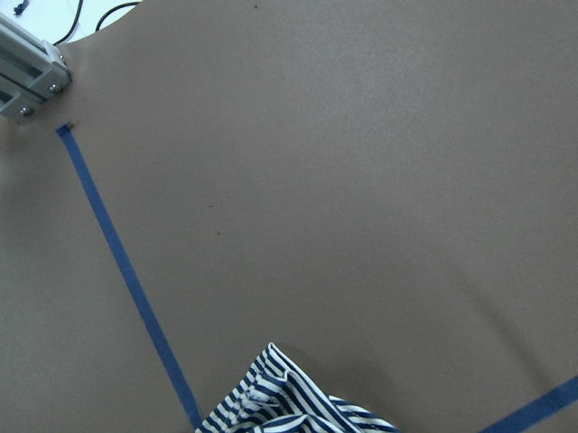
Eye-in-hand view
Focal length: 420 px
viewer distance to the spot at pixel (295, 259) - 27.2 cm
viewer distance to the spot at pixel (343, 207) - 27.1 cm
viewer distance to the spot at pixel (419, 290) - 24.8 cm
